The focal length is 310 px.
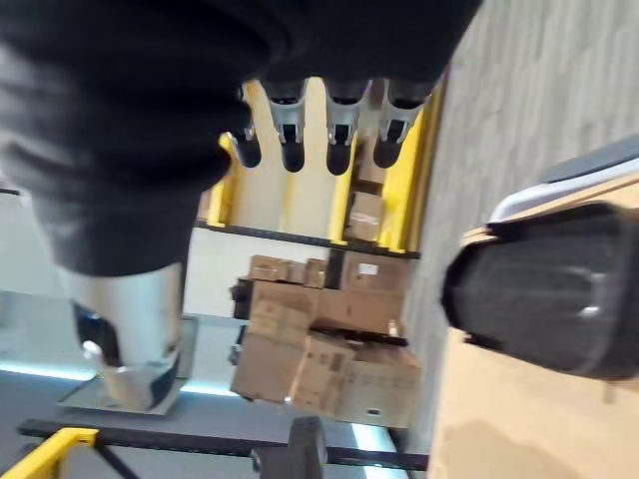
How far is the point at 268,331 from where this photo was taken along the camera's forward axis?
5.067ft

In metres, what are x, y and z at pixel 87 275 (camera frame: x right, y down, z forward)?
(-0.067, 0.007, 0.098)

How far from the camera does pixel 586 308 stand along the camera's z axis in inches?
9.69

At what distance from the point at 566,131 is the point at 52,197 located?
4.097 ft

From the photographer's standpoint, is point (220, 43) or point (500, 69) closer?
point (220, 43)

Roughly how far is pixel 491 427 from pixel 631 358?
18.2cm

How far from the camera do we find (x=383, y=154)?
0.18m

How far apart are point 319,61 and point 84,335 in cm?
12.2

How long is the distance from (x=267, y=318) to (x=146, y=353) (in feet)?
5.01

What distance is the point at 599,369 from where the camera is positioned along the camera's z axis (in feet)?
0.74

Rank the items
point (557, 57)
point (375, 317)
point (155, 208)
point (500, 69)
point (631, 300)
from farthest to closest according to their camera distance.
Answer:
point (375, 317)
point (500, 69)
point (557, 57)
point (631, 300)
point (155, 208)

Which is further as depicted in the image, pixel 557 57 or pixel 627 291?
pixel 557 57

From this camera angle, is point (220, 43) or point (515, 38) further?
point (515, 38)

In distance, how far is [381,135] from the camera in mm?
132

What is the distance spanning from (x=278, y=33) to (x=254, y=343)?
1507mm

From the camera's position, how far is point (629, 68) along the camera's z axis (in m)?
0.74

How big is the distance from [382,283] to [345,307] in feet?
0.86

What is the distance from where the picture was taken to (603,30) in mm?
827

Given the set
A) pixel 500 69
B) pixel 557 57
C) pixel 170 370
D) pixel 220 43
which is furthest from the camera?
pixel 500 69

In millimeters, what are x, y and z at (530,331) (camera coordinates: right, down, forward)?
(216, 75, 300)

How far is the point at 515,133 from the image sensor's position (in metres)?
1.17

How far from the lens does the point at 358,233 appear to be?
180.5cm

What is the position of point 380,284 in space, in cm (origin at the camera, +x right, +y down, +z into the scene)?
(45.6, 18.5, 186.9)
